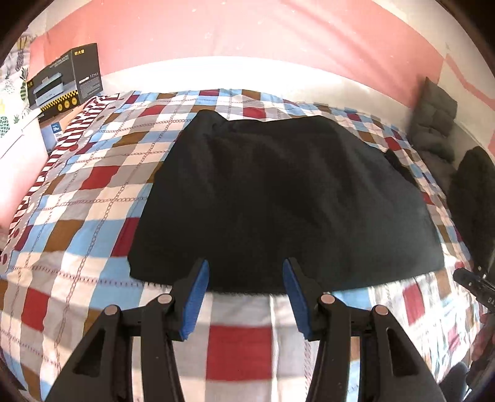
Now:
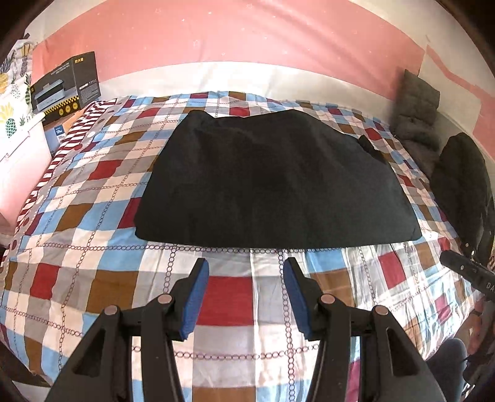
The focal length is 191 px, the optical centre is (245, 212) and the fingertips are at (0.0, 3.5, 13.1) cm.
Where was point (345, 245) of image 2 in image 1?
[372, 281]
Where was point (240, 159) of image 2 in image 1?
[257, 172]
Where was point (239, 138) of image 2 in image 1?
[256, 146]
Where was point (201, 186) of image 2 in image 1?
[212, 205]
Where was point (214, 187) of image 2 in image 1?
[227, 206]
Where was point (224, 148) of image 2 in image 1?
[239, 158]
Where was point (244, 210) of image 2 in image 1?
[263, 237]
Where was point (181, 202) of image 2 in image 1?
[188, 226]
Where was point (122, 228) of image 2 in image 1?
[116, 257]
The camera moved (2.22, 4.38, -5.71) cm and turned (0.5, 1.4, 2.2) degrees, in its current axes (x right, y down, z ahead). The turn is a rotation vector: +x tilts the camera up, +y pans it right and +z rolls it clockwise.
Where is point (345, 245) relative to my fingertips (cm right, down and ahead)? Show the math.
Same point in image 1: (372, 281)
Lens distortion: too large to triangulate
Estimated depth ≈ 25.4 cm
Right of the camera ≈ 14.9 cm
Down from the camera ≈ 5.0 cm
Offset = (right, down, depth) - fingertips = (14.9, 5.0, 25.4) - (0.0, 3.5, 13.1) = (14.9, 1.5, 12.3) cm
Would the fingertips close on that exact spot? no
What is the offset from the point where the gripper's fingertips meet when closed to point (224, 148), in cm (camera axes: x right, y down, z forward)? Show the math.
Same point in image 1: (239, 158)
Lens distortion: too large to triangulate
Estimated depth ≈ 30.2 cm
Right of the camera ≈ -3.4 cm
Down from the camera ≈ -10.6 cm
Offset = (right, down, depth) - fingertips = (-3.4, -10.6, 30.2) - (0.0, 3.5, 13.1) = (-3.4, -14.1, 17.1) cm
Would the fingertips close on that exact spot? no
